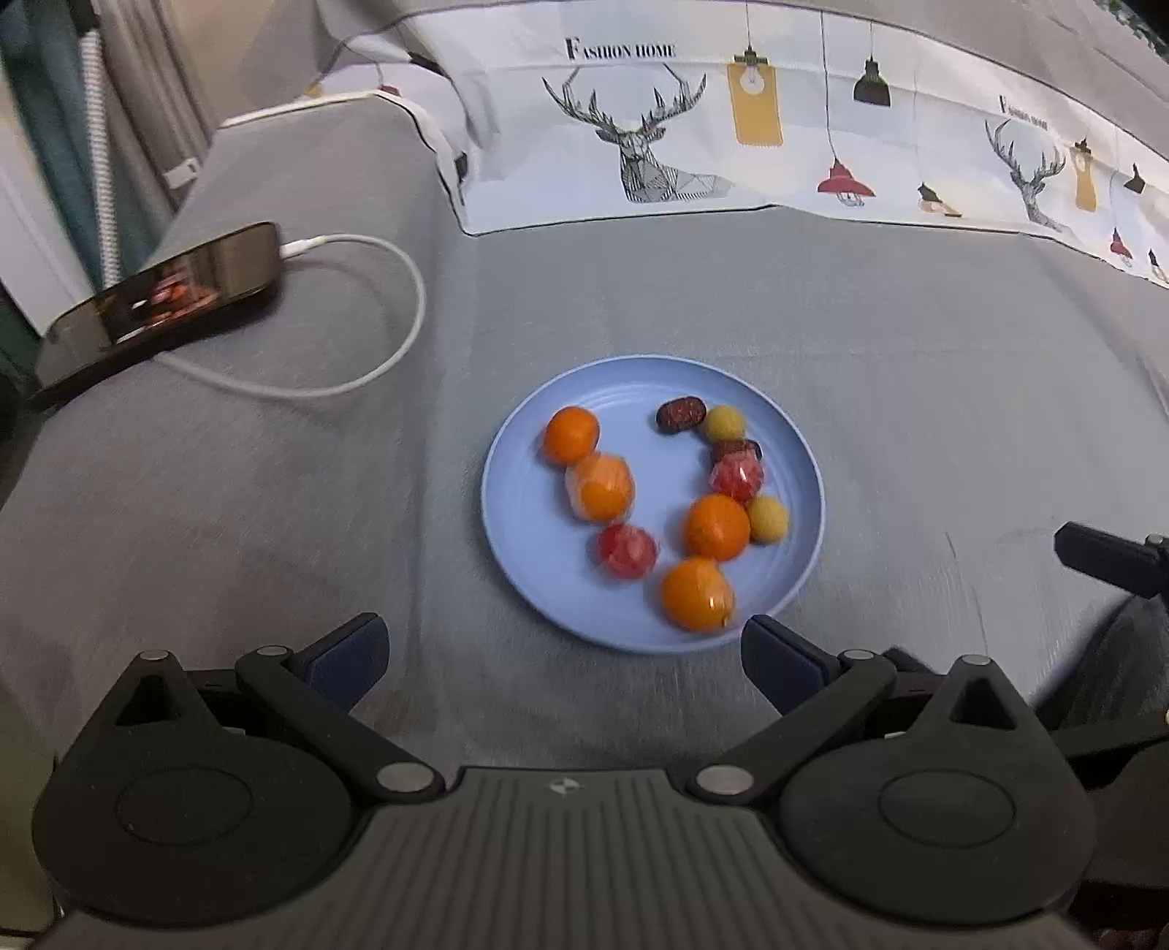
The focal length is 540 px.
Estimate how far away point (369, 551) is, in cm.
24.4
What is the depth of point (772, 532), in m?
0.289
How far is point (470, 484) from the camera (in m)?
0.334
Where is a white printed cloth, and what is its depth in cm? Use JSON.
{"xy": [768, 131], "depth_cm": 51.0}
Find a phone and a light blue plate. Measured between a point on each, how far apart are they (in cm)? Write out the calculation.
Phone: pixel (157, 299), depth: about 20.3 cm
Light blue plate: pixel (527, 468), depth: about 32.7 cm
Gap in the image plane: about 20.0 cm
Depth gap = 32.7 - 20.3 = 12.4 cm
Straight-line distance = sqrt(gap in the image plane^2 + depth gap^2) = sqrt(20.0^2 + 12.4^2) = 23.5 cm
